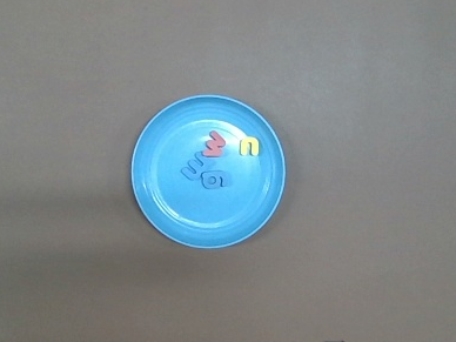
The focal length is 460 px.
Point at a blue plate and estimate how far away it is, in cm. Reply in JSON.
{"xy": [209, 171], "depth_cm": 60.3}
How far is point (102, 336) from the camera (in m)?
0.631
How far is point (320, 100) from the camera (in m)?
0.598
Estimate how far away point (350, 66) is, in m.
0.593
